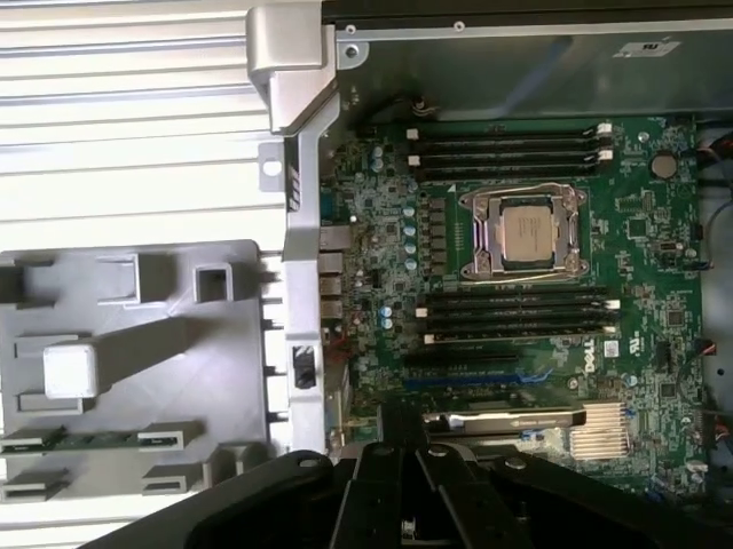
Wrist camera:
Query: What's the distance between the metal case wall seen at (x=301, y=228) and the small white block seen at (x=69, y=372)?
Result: 14.5 centimeters
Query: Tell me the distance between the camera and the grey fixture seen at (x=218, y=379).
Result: 37.4 centimeters
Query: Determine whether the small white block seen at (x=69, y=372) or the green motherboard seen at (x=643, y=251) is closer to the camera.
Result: the small white block
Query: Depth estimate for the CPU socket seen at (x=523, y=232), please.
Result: 35.0 centimeters
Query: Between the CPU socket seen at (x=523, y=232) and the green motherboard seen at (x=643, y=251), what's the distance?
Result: 9.8 centimeters
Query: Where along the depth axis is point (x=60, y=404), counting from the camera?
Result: 36.4 centimeters
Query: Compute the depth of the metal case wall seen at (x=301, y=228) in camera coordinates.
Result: 22.2 centimeters
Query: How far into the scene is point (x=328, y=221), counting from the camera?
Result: 35.3 centimeters
